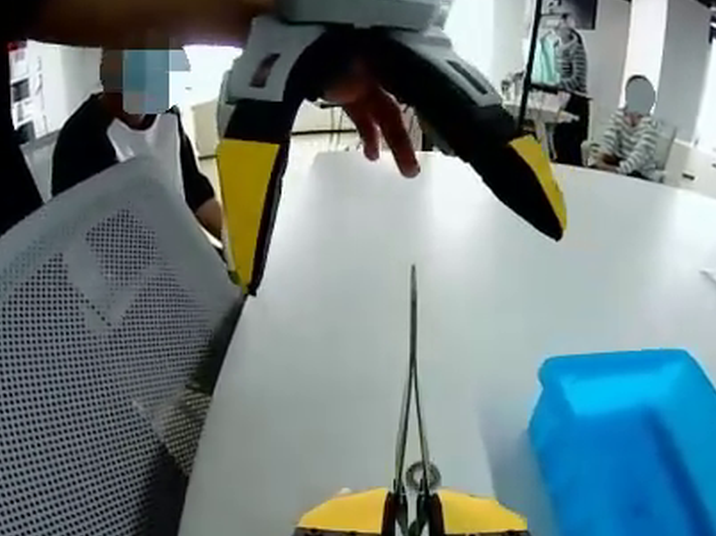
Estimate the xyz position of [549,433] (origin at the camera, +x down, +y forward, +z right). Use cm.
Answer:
(8.5, 16.3, 9.8)

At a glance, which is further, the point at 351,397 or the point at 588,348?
the point at 588,348

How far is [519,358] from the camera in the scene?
9.91 inches

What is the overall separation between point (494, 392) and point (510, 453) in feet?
0.157

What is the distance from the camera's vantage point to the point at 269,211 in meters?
0.117

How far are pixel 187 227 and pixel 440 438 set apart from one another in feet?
0.835

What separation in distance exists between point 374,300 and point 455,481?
17.5 centimetres

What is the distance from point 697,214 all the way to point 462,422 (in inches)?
31.05

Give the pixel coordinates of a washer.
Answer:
(415,472)

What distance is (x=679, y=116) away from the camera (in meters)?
2.806

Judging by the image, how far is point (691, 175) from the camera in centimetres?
236.0

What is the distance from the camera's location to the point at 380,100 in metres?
0.212

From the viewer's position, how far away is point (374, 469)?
185mm

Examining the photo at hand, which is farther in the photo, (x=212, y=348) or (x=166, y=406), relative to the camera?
(x=212, y=348)

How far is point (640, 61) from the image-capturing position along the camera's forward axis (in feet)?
9.384

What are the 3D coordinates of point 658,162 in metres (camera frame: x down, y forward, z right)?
(-0.740, 1.714, 1.779)

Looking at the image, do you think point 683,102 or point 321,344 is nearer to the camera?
point 321,344

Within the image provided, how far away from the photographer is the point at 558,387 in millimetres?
159
